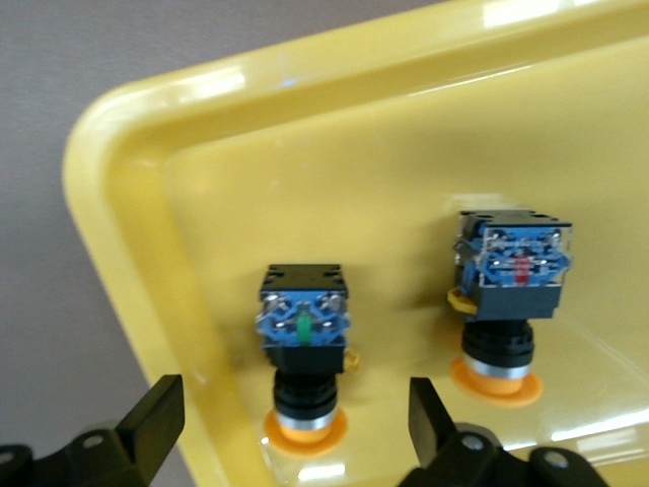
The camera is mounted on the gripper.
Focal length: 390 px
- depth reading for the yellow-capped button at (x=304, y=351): 157 millimeters.
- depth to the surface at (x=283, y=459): 211 millimeters.
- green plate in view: No.
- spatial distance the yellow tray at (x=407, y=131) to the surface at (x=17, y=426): 242 millimeters.
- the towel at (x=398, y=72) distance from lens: No towel visible.
